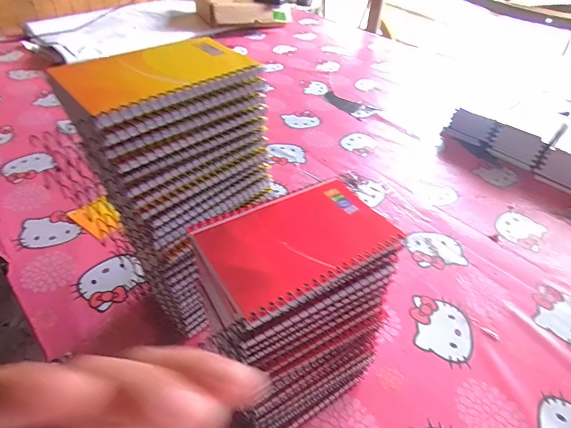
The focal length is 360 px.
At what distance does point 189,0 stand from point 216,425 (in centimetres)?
169.9

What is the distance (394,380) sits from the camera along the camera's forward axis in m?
0.39

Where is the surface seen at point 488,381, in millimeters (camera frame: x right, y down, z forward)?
(221, 182, 393)

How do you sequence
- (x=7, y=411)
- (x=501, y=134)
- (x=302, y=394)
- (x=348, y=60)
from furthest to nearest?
(x=348, y=60)
(x=501, y=134)
(x=302, y=394)
(x=7, y=411)

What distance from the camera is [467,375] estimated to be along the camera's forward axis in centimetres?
39.7

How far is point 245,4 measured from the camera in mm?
1178

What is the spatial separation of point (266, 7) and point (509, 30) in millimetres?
1030

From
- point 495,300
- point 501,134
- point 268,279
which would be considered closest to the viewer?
point 268,279

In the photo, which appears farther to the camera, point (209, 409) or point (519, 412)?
point (519, 412)

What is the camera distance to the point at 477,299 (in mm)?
472

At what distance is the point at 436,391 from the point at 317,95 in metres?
0.69

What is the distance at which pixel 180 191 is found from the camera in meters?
0.28

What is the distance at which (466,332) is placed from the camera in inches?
17.15

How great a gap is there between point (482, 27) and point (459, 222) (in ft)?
4.60

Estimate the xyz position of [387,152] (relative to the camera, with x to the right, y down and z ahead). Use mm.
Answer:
(203, -121, 714)

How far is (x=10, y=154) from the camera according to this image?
676 mm

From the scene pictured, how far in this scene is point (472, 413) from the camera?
1.211ft

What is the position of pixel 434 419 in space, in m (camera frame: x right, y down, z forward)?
(0.149, 0.206, 0.362)

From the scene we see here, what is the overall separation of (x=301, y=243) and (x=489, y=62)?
5.719ft

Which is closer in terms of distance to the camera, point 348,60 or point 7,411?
point 7,411

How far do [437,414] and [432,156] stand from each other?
19.13 inches

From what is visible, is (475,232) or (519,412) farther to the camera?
(475,232)

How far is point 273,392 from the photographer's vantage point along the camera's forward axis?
0.915ft
